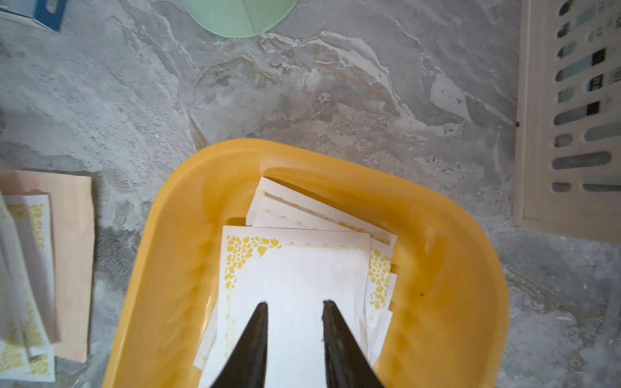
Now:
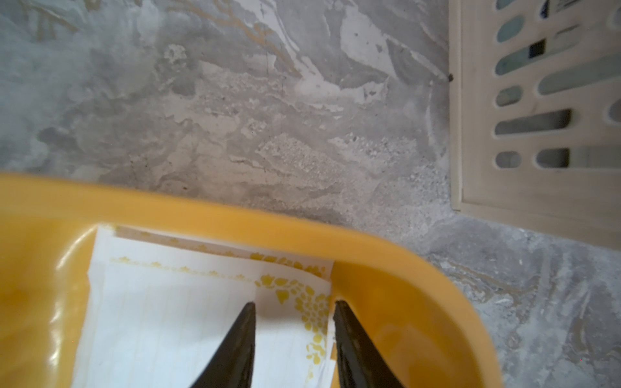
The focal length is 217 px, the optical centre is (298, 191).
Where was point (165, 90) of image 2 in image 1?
[315, 118]
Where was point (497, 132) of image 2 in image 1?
[553, 165]
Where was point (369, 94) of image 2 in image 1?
[448, 130]
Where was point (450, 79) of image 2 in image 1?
[517, 125]
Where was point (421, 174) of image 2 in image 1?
[486, 192]
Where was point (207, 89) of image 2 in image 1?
[339, 119]
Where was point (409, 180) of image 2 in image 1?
[475, 196]
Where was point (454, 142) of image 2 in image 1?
[518, 171]
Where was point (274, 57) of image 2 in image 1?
[383, 103]
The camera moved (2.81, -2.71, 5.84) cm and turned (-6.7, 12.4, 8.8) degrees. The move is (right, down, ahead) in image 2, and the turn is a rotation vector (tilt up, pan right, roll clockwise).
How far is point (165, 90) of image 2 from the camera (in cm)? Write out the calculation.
Match in image 1: (315, 118)
Lens distortion: small, but non-square pixels can throw off triangulation
Depth ≈ 9.7 cm
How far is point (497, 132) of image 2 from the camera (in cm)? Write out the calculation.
Match in image 1: (553, 165)
Lens distortion: small
With the camera's turn undone = (553, 165) rotated by (6.7, -12.4, -8.8) degrees = (461, 117)
Shift in x = 461 - 497 = -36 px
Pixels from centre = 461 - 298 = 163 px
Depth = (focal length · move right - pixels from centre · move ahead) / shift = (217 · 2.81 - 163 · 5.84) / (-36) = (609.77 - 951.92) / (-36) = -342.15 / (-36) = 9.5 cm
